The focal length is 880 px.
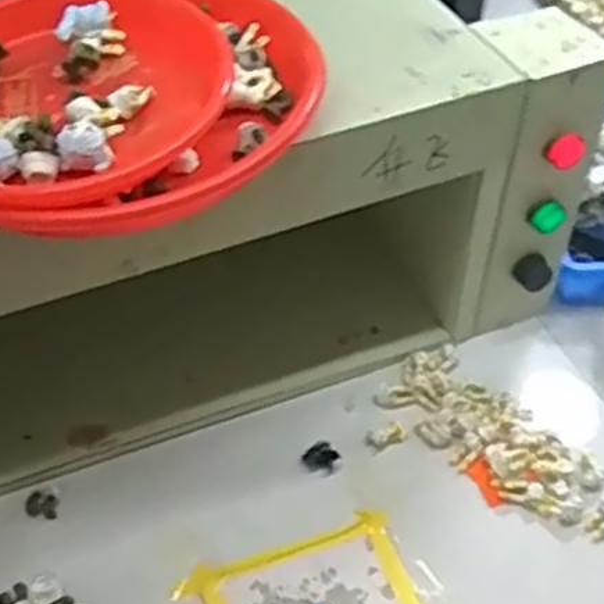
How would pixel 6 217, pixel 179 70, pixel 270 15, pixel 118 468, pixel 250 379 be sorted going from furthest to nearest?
pixel 250 379, pixel 118 468, pixel 270 15, pixel 179 70, pixel 6 217

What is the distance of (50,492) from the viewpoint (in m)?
0.733

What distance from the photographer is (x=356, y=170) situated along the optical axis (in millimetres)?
622

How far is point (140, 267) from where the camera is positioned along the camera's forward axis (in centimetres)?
60.0

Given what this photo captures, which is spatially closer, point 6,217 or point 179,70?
point 6,217

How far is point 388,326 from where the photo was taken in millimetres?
846

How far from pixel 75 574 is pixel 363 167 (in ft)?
1.251

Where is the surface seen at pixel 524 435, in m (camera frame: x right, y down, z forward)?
(0.181, 0.109, 0.746)

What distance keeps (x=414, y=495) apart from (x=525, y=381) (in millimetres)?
162

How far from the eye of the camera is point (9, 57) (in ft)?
1.961

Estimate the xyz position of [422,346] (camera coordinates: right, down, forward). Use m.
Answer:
(0.110, 0.041, 0.826)

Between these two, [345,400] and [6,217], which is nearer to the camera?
[6,217]

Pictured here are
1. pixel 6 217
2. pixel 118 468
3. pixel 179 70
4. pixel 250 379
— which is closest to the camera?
pixel 6 217

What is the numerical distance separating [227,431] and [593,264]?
0.370 meters

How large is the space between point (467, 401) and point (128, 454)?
11.69 inches

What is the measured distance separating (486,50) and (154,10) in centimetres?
24.4

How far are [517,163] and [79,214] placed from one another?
356 mm

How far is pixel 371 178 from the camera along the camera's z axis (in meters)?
0.636

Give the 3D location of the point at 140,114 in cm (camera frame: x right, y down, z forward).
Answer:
(-10.6, -12.3, 56.6)

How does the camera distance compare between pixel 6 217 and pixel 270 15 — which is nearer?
pixel 6 217

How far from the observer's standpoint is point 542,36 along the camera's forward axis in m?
0.682

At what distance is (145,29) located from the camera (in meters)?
0.609

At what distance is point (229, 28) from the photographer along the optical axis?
0.641 meters
